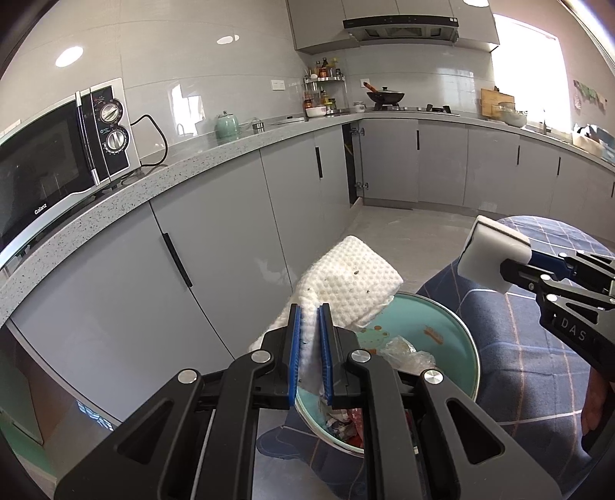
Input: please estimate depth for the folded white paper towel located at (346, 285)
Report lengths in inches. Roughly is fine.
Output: about 5 in
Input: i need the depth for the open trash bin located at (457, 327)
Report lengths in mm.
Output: about 240 mm
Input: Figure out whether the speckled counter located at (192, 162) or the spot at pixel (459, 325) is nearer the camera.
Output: the spot at pixel (459, 325)
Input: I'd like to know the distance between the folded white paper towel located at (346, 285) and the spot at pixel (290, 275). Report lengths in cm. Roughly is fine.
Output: about 85 cm
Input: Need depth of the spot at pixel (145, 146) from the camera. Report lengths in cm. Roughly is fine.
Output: about 80 cm
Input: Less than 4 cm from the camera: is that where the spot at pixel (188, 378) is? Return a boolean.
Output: false
